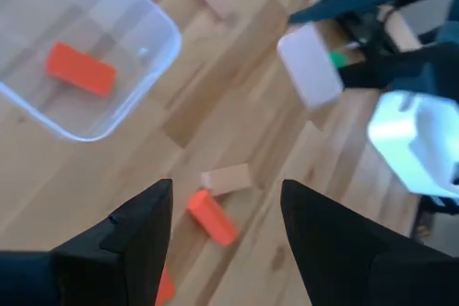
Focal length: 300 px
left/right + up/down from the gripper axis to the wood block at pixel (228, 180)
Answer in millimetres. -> 17 to the right and 109 down
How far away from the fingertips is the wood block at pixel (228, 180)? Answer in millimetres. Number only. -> 251
